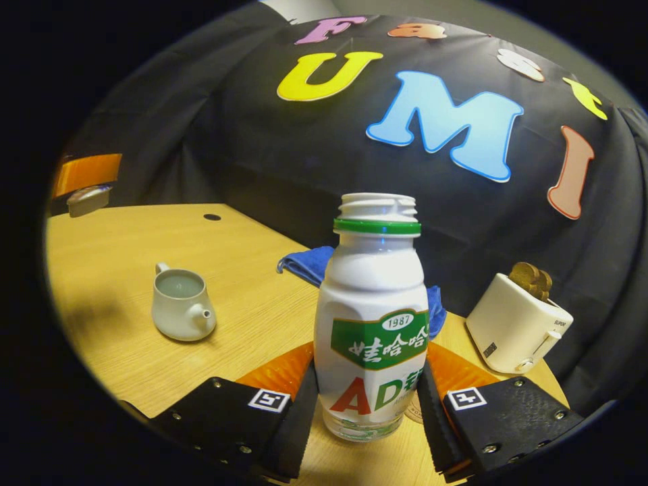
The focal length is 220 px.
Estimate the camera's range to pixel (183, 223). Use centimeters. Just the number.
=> 49
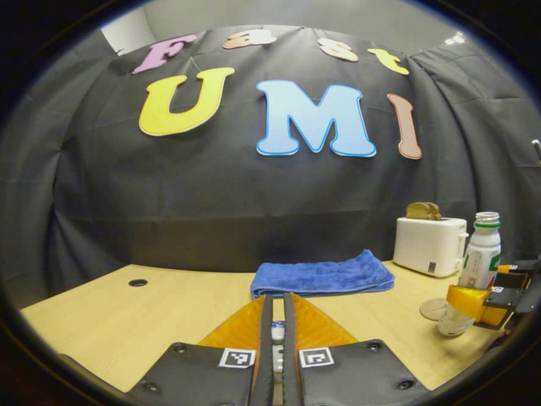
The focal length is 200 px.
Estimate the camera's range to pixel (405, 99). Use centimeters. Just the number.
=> 59
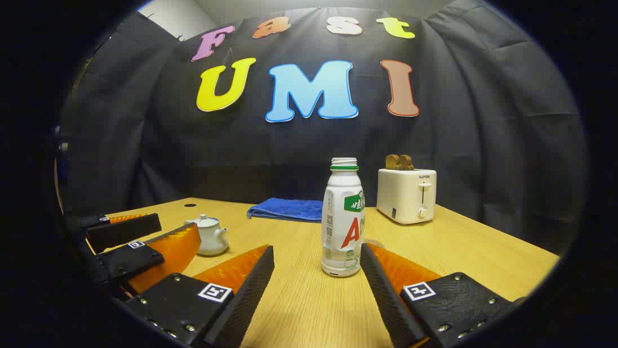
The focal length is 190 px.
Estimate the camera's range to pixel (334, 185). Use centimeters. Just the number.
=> 22
